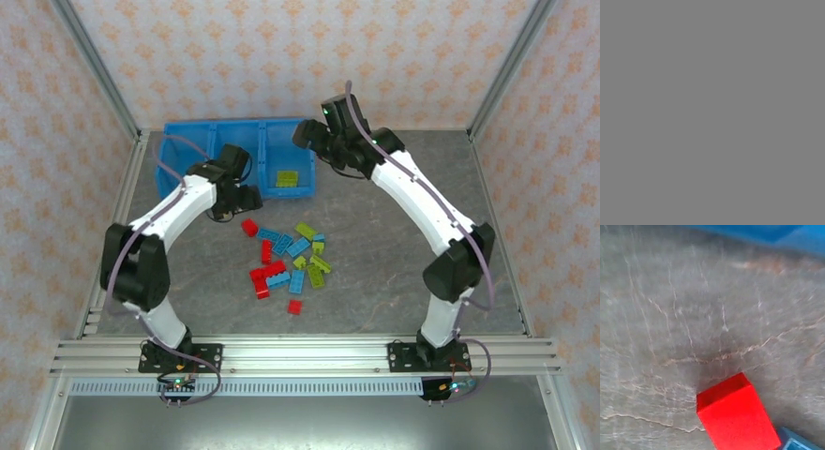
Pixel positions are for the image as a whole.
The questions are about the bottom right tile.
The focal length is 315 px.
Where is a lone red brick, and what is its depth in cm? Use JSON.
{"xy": [737, 420], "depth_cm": 16.2}
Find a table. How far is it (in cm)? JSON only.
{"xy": [610, 329], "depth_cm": 17.6}
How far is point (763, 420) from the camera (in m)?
0.16
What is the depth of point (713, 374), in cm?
18.8
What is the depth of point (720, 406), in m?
0.16
